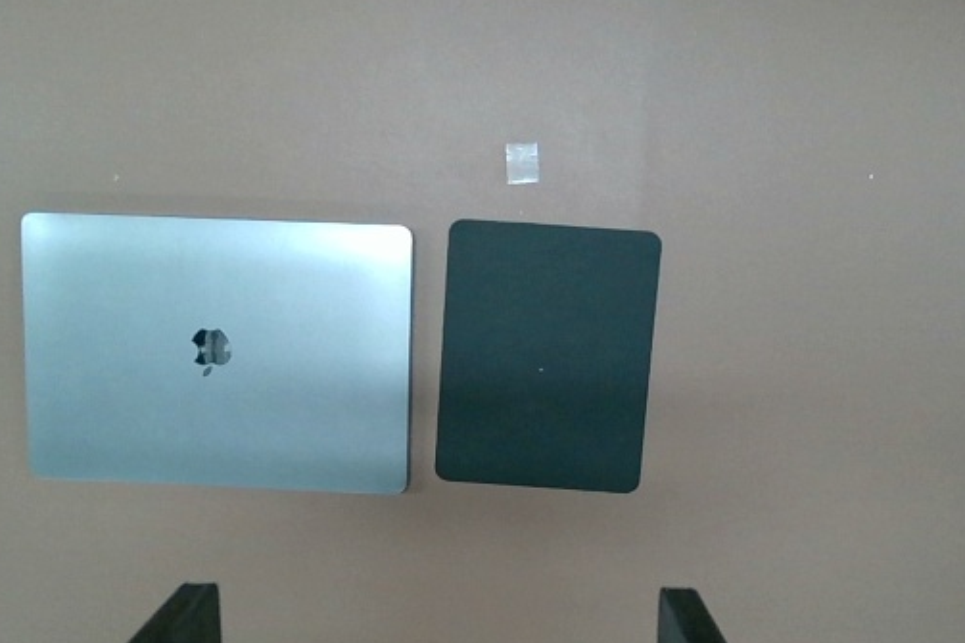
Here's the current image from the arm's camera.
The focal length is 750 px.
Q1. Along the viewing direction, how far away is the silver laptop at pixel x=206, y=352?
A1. Its depth is about 57.0 cm.

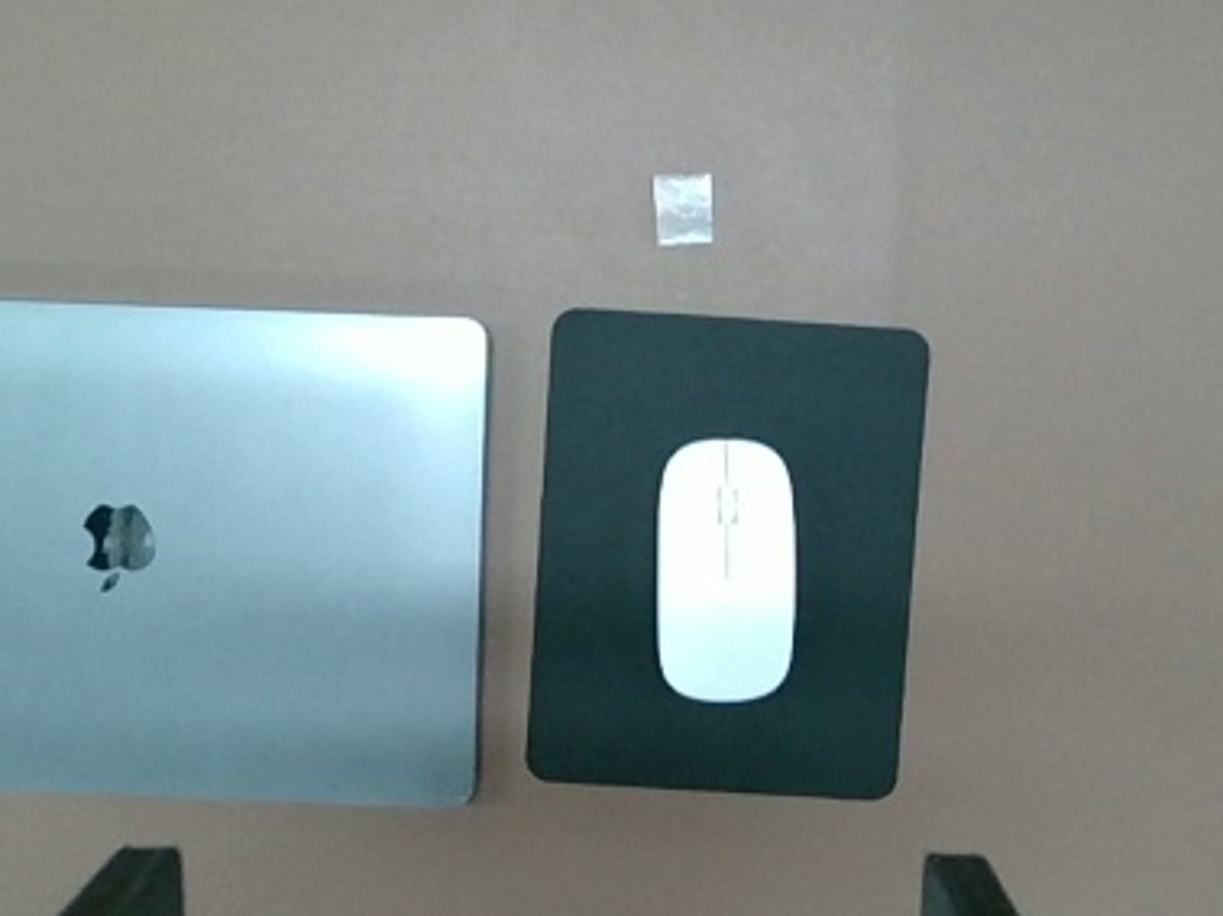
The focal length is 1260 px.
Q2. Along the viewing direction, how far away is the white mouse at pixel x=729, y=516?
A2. Its depth is about 53.2 cm.

